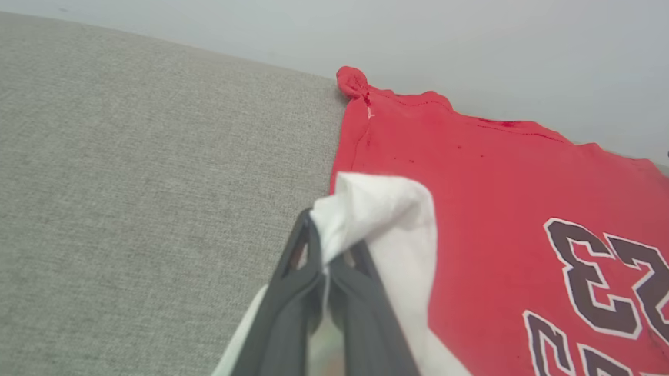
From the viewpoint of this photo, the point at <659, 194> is 33.7 cm away.
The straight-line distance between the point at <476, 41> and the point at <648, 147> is 37.4 cm.
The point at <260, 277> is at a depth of 17.2 cm.
